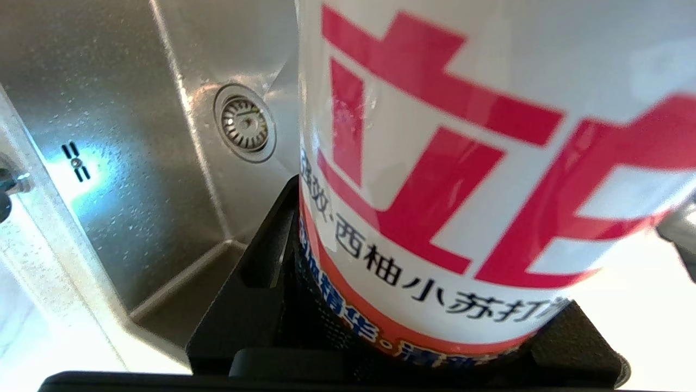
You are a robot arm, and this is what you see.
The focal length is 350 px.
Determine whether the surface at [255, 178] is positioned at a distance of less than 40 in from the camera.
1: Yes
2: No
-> 1: Yes
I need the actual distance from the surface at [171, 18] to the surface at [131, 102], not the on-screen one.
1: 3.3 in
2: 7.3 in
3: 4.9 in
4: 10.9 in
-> 3: 4.9 in
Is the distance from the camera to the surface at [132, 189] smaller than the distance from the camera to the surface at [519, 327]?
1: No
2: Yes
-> 1: No
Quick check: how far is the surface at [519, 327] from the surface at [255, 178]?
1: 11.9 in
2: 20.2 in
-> 2: 20.2 in
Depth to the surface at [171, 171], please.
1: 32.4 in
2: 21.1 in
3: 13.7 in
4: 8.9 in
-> 2: 21.1 in
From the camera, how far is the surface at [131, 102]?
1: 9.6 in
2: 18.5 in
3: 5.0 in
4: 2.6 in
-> 2: 18.5 in
